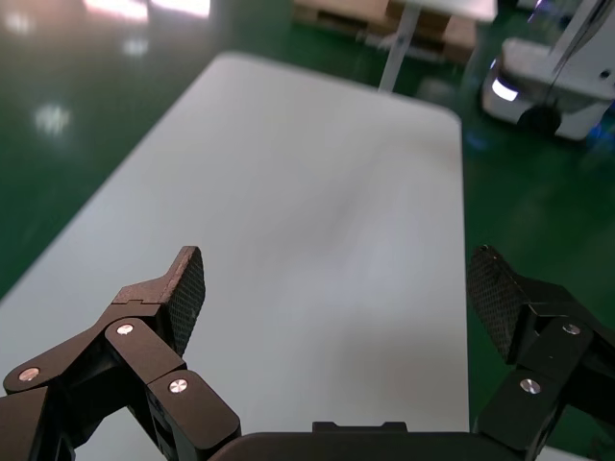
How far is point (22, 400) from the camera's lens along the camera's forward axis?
3.31 inches

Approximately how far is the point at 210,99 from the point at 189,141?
12.6 centimetres

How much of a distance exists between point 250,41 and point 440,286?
6.210 feet

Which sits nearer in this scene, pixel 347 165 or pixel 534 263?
pixel 347 165

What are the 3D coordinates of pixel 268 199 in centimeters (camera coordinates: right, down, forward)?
(-5.8, -4.7, 62.6)

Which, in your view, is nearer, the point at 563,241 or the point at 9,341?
the point at 9,341

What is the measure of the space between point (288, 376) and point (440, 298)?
0.255m

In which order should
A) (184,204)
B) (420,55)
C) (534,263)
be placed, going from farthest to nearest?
(420,55), (534,263), (184,204)

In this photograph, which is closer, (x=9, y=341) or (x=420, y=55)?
(x=9, y=341)

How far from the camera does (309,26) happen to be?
93.16 inches

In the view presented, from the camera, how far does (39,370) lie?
0.306ft

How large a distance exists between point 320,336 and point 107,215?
1.022 ft

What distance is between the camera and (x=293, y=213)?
62.1 cm

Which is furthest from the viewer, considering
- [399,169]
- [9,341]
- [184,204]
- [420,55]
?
[420,55]

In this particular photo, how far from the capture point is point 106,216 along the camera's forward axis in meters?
0.532

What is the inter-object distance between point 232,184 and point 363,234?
0.211m

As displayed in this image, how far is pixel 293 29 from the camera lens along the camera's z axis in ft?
7.561

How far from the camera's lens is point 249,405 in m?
0.432

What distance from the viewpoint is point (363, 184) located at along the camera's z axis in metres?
0.708

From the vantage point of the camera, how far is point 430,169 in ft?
2.587

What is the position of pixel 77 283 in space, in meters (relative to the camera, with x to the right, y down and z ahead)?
(-0.258, 0.060, 0.462)

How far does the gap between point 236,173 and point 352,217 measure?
7.50 inches

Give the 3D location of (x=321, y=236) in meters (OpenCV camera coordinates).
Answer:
(0.020, 0.009, 0.608)
